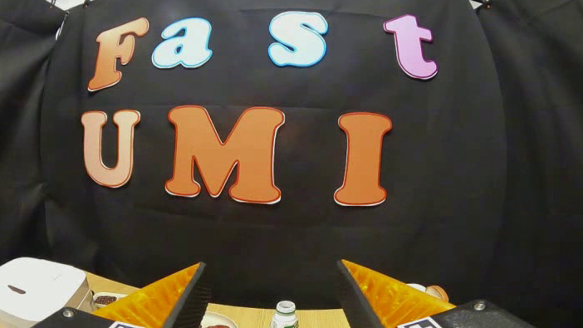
Work out how far the point at <185, 134> is from the camera's viewpoint. Answer in a sentence.
Answer:
The distance between the lens and the point at <185, 134> is 29.5 in.
distance the point at <469, 156> and the point at <139, 140>
Answer in a sentence.
Answer:
Between the point at <469, 156> and the point at <139, 140>, the distance is 42.5 in.
How much is the distance from the point at <185, 134> to the point at <84, 286>? Answer in a sentence.
Answer:
The point at <84, 286> lies at a distance from the point at <185, 134> of about 22.2 in.
I'd like the distance from the camera to the point at <139, 140>. Answer in a sentence.
Answer:
The point at <139, 140> sits 29.4 in from the camera.
How far away does the point at <181, 217> sit from the point where this was shot? Answer in a sentence.
Answer:
Seen from the camera, the point at <181, 217> lies at a depth of 29.6 in.
At what distance from the camera does the point at <301, 54> appear? Answer in a sentence.
Answer:
From the lens, the point at <301, 54> is about 29.8 in away.
How far does the point at <84, 286> lie from the point of view of this shot? Answer in a sentence.
Answer:
The distance from the camera to the point at <84, 286> comes out to 15.4 in.
